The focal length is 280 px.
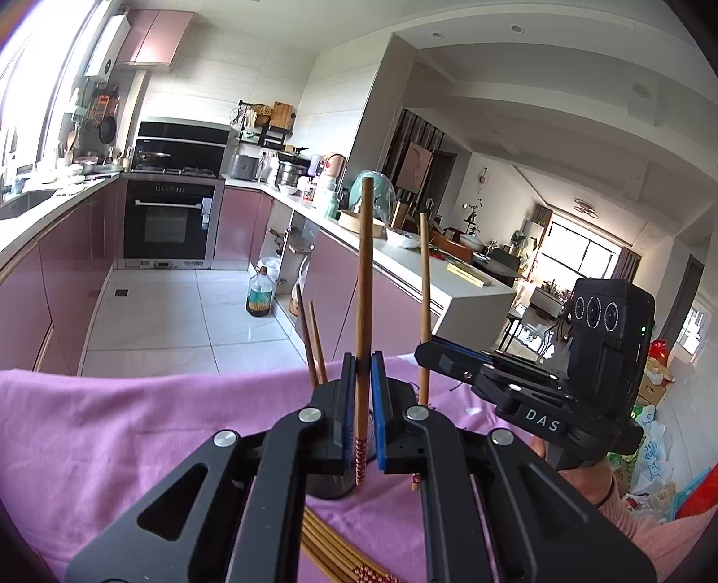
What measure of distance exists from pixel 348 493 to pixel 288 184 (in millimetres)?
1990

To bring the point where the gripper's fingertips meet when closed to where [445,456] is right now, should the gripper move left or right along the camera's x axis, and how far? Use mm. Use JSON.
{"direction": "right", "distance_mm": 22}

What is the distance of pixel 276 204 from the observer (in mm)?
1881

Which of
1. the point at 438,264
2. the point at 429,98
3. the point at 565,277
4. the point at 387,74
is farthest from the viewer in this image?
the point at 565,277

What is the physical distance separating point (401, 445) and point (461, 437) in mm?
19

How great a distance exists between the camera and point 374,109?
1583 millimetres

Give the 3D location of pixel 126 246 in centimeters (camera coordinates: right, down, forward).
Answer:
(-180.9, -33.0, 153.8)

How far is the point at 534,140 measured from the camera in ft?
8.716

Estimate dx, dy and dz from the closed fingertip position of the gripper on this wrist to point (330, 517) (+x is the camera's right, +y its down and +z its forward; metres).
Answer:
(-0.032, 0.202, 0.083)

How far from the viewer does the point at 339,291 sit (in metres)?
1.231

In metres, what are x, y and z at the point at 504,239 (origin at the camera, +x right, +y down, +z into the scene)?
(3.090, -1.088, 5.332)

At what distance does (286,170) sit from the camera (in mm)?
1852

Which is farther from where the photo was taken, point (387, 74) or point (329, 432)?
point (387, 74)

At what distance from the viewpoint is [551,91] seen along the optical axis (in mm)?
1364

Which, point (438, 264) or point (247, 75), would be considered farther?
point (247, 75)

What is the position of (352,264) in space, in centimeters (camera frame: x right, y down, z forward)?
(-3.6, -10.5, 114.8)

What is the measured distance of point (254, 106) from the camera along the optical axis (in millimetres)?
2019

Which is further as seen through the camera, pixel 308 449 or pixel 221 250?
pixel 221 250

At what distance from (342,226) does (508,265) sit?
87.11 inches

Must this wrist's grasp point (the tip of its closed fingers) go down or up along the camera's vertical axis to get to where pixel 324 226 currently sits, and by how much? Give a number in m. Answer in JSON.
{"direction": "up", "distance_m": 0.330}

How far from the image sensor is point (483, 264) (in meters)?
2.068

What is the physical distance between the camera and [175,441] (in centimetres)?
22.3

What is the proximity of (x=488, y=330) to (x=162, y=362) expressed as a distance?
1.532m

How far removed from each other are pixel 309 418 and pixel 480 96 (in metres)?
2.791

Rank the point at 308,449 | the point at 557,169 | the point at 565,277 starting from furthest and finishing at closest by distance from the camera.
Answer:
the point at 565,277 > the point at 557,169 > the point at 308,449

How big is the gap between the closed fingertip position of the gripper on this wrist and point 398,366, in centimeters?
40.3

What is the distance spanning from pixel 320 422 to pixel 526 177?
594.1 centimetres
